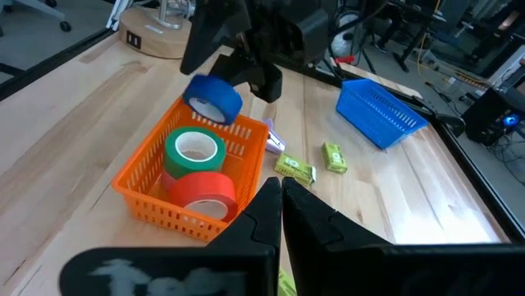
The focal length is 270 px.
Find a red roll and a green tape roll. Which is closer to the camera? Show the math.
Red roll: pixel (203, 190), depth ≈ 22.2 cm
Green tape roll: pixel (194, 146), depth ≈ 27.5 cm
Compare the depths: 22.2 < 27.5
Closer to the camera: red roll
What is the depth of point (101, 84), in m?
0.366
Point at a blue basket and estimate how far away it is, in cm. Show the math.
Position in the image: (385, 119)
Edges: (342, 87), (405, 136)
Size in the image = √((405 - 342)² + (136 - 87)²) = 80 px
Physical size ≈ 14.2 cm
Distance from the camera = focal length × physical size / size in the image = 270 × 14.2 / 80 = 47.9 cm
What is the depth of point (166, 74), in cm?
43.6
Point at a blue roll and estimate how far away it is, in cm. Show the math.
Position in the image: (210, 95)
Edges: (203, 116), (224, 81)
Size in the image = √((224 - 203)² + (116 - 81)²) = 41 px
Physical size ≈ 3.9 cm
Distance from the camera = focal length × physical size / size in the image = 270 × 3.9 / 41 = 25.7 cm
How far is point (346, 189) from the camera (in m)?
0.378
